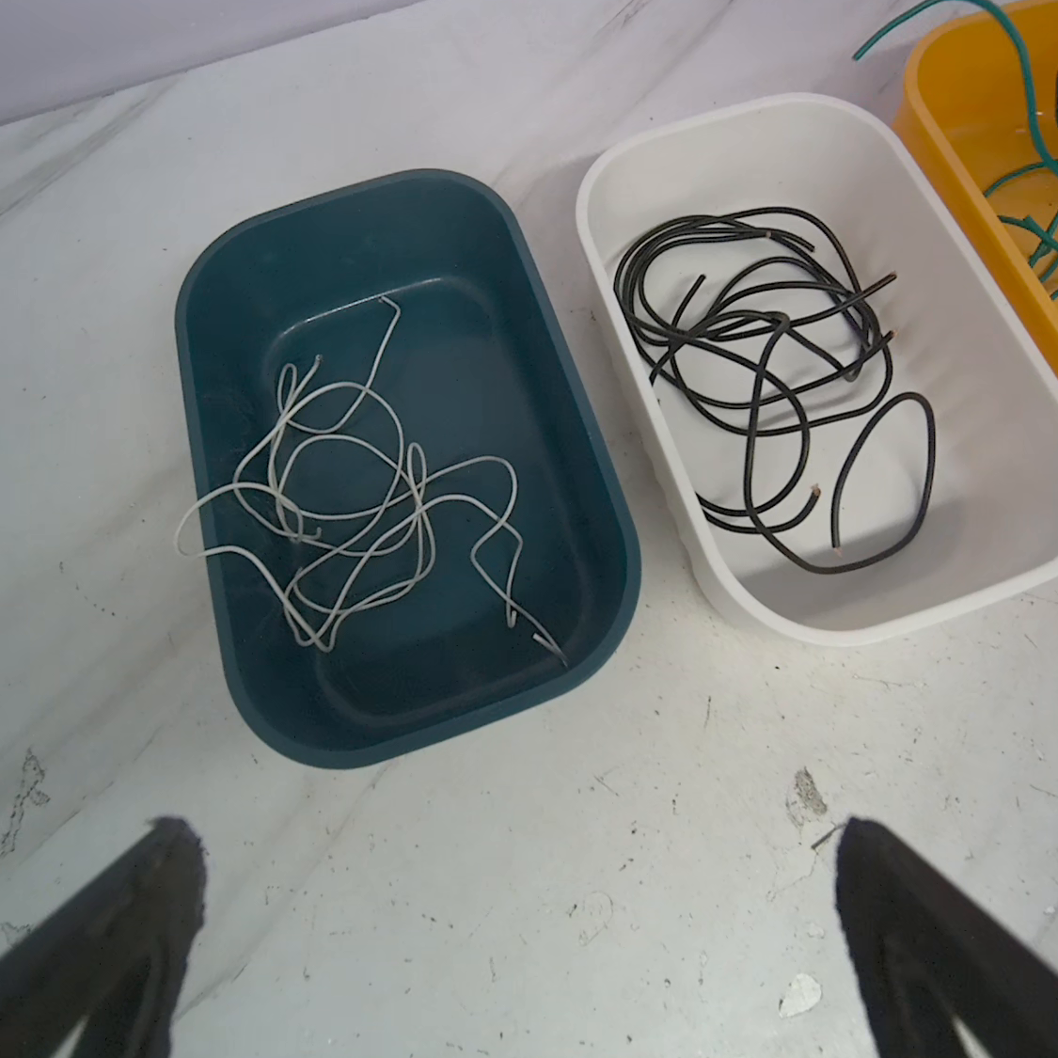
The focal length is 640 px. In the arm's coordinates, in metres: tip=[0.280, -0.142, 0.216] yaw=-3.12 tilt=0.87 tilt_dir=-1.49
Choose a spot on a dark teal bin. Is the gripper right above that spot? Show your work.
Dark teal bin: pixel (253, 639)
Where the gripper would land: (548, 816)
Gap right in the image ≈ -0.116 m
Gap up in the image ≈ 0.062 m
Image right, in the arm's axes = (cos(yaw), sin(yaw)) = (cos(-3.12), sin(-3.12)) = (-1.000, -0.022)
Image up, in the arm's axes = (-sin(yaw), cos(yaw)) = (0.022, -1.000)
Move = gap right × image right + gap up × image up = -0.116 × (-1.000, -0.022) + 0.062 × (0.022, -1.000) = (0.117, -0.059) m
Target = tip + move = (0.280, -0.142) + (0.117, -0.059) = (0.397, -0.201) m
Distance to move = √(0.117² + (-0.059)²) = 0.131 m
Lined up (within 0.02 m)? 0.131 ≥ 0.02, so no
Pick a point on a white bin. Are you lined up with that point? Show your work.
White bin: pixel (1047, 490)
Where the gripper would land: (548, 816)
Gap right in the image ≈ 0.210 m
Gap up in the image ≈ 0.115 m
Image right, in the arm's axes = (cos(yaw), sin(yaw)) = (cos(-3.12), sin(-3.12)) = (-1.000, -0.022)
Image up, in the arm's axes = (-sin(yaw), cos(yaw)) = (0.022, -1.000)
Move = gap right × image right + gap up × image up = 0.210 × (-1.000, -0.022) + 0.115 × (0.022, -1.000) = (-0.207, -0.120) m
Target = tip + move = (0.280, -0.142) + (-0.207, -0.120) = (0.073, -0.262) m
Distance to move = √((-0.207)² + (-0.120)²) = 0.239 m
Lined up (within 0.02 m)? 0.239 ≥ 0.02, so no
